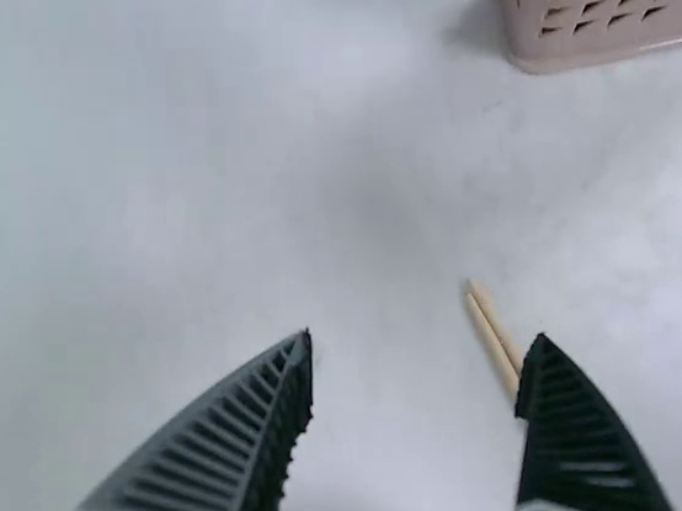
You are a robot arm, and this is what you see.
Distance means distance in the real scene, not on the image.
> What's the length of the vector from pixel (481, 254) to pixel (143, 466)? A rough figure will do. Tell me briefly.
About 22 cm, straight-line.
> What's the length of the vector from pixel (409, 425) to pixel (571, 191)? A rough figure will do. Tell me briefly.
About 14 cm, straight-line.
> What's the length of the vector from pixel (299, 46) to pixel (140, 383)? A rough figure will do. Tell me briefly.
About 21 cm, straight-line.
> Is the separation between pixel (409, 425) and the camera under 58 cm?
Yes.
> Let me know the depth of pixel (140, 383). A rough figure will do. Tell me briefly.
Depth: 30 cm.
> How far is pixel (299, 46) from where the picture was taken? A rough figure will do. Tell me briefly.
Approximately 32 cm.
